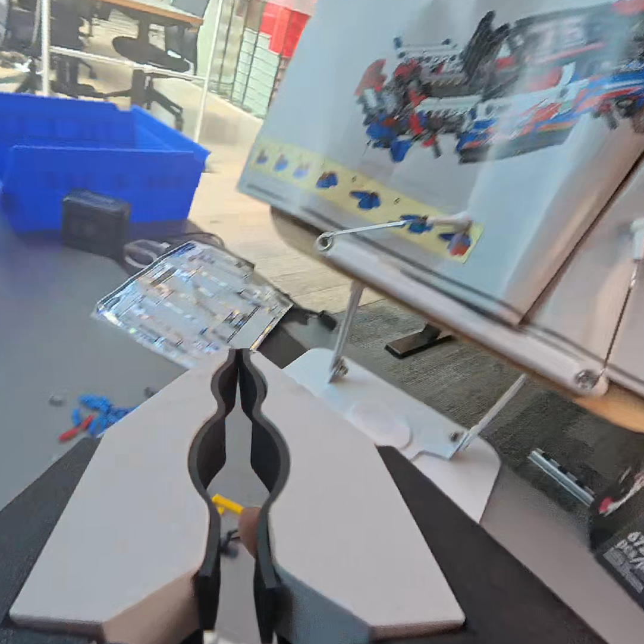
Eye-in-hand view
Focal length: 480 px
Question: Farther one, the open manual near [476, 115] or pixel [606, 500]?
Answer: pixel [606, 500]

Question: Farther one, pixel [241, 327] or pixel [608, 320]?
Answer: pixel [241, 327]

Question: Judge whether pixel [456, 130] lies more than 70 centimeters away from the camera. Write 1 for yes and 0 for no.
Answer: 0

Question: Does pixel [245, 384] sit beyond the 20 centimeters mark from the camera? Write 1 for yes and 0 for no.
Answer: 0

